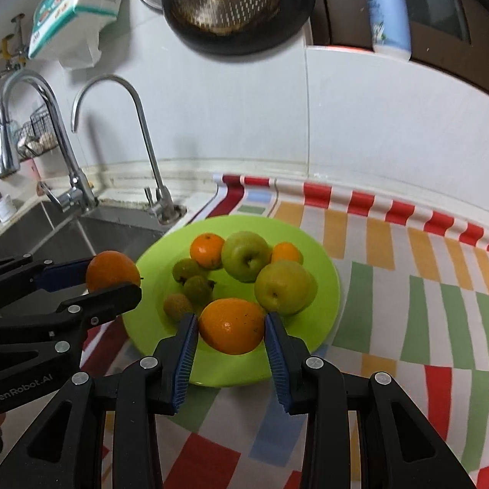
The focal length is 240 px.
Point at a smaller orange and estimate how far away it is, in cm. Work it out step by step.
Pixel: (204, 251)
Edge pixels: (204, 268), (208, 232)
Apparent size = sqrt((208 - 204)^2 + (268 - 232)^2) = 36 px
Physical size: about 3.8 cm
Distance = focal length * physical size / apparent size = 240 * 3.8 / 36 = 25.3 cm
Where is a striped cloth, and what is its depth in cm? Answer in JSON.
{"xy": [396, 253], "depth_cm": 25.4}
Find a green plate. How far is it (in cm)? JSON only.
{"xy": [147, 323], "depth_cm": 20.5}
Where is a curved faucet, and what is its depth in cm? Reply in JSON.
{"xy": [73, 194], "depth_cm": 45.0}
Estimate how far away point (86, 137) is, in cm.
48.8
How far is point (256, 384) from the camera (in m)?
0.166
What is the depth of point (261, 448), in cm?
12.6
